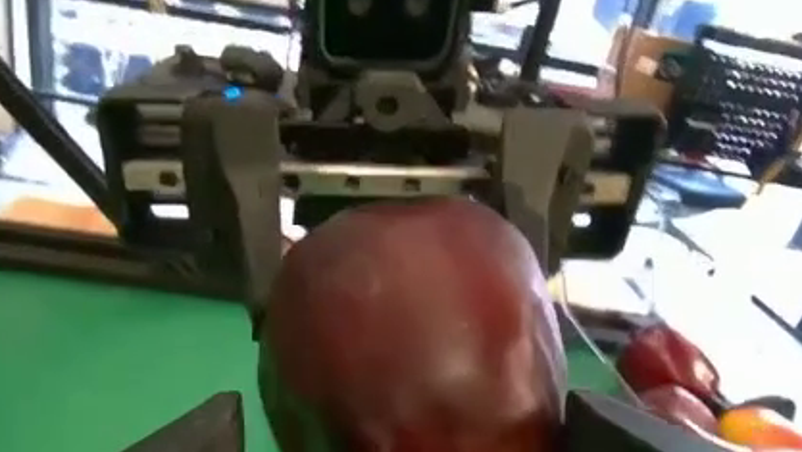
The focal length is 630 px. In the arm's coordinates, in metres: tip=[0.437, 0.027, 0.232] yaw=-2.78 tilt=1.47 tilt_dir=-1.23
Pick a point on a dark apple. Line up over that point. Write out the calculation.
Dark apple: at (414, 364)
Going straight down, the gripper lands at: (414, 417)
Offset right in the image ≈ -0.002 m
Offset up in the image ≈ 0.001 m
Image right, in the arm's axes = (cos(yaw), sin(yaw)) = (cos(-2.78), sin(-2.78)) = (-0.935, -0.354)
Image up, in the arm's axes = (-sin(yaw), cos(yaw)) = (0.354, -0.935)
Move = offset right × image right + offset up × image up = -0.002 × (-0.935, -0.354) + 0.001 × (0.354, -0.935) = (0.002, 0.000) m
New position = tip + move = (0.437, 0.027) + (0.002, 0.000) = (0.439, 0.027) m
Length of the move = √(0.002² + 0.000²) = 0.002 m
Already lined up (within 0.02 m)? 0.002 < 0.02, so yes
